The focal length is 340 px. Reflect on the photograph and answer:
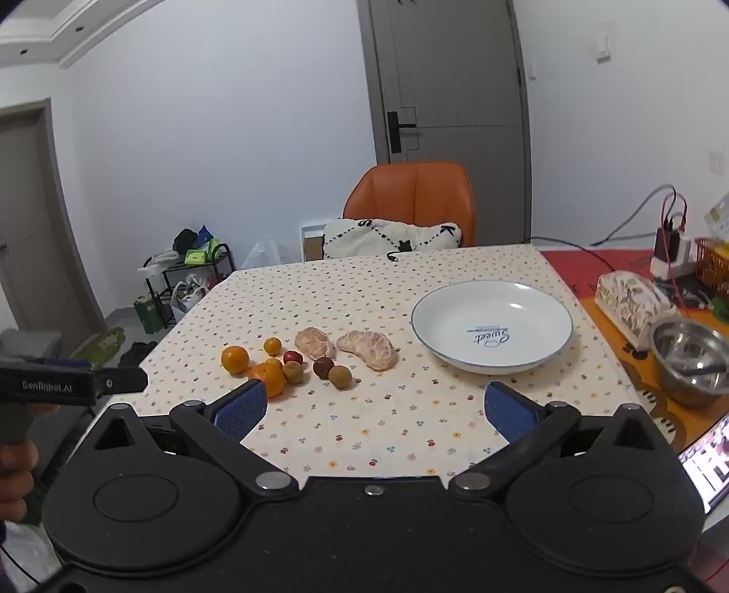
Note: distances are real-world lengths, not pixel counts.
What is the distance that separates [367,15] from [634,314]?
1886 millimetres

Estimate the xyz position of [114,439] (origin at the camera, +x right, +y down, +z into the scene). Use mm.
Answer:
(-68, 36, 65)

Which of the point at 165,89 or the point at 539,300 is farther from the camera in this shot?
the point at 165,89

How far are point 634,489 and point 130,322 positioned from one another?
3003mm

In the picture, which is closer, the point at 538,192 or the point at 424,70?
the point at 424,70

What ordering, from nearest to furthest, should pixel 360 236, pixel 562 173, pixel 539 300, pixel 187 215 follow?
pixel 539 300 → pixel 360 236 → pixel 562 173 → pixel 187 215

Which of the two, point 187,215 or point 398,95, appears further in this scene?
point 187,215

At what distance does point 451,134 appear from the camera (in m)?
1.65

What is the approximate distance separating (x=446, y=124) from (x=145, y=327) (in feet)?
7.73

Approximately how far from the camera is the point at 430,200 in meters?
1.09

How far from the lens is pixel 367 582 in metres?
0.03

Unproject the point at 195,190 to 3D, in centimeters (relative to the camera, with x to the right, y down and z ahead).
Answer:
(-113.0, -69.8, 186.3)

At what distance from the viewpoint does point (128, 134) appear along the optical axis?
167.1 centimetres

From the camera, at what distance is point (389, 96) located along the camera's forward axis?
1.58m

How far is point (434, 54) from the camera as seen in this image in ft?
4.75

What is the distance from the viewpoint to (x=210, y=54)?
1458 mm

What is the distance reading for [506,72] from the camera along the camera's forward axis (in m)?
1.45

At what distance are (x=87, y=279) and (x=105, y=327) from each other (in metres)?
0.43

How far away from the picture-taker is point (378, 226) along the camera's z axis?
42.37 inches

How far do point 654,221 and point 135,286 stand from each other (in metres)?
3.10

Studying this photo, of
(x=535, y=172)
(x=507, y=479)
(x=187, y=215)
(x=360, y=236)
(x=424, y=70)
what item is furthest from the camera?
(x=187, y=215)

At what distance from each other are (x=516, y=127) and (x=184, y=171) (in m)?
2.00

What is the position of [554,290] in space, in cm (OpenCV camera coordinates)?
(29.7, -1.8, 50.5)
